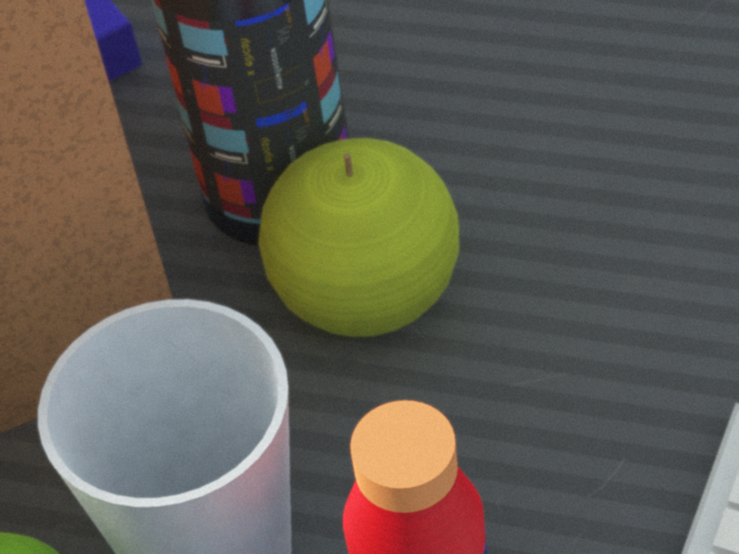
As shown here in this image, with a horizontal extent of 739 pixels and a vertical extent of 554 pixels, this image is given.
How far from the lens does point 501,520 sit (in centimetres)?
62.0

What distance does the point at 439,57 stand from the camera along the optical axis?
777mm

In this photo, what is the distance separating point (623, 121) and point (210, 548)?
29.5 centimetres

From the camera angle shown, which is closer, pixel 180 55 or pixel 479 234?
pixel 180 55

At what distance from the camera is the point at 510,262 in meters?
0.70

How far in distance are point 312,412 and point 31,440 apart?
0.11 m

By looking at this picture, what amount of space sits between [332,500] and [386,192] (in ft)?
0.38

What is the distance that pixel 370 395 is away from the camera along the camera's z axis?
0.66 metres

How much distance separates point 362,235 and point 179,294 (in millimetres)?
110

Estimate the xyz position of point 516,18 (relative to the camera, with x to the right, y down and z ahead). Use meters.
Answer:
(0.068, -0.120, 0.789)

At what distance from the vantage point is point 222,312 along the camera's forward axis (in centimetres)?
56.4

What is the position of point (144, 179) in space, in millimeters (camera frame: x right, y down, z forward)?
(-99, -43, 746)

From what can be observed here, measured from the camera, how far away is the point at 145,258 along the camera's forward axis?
63.0cm

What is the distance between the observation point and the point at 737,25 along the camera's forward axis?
772 millimetres

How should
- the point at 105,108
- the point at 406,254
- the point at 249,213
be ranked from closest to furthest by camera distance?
the point at 105,108 → the point at 406,254 → the point at 249,213

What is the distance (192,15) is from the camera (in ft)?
2.03

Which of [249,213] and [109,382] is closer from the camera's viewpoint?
[109,382]

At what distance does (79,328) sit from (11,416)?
0.05 meters

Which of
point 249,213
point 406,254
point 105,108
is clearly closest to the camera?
point 105,108

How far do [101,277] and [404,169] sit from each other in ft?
0.40

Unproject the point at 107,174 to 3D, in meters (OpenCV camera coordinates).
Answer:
(-0.091, -0.036, 0.593)

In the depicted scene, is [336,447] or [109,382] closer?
[109,382]

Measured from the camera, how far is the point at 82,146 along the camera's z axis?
0.58m
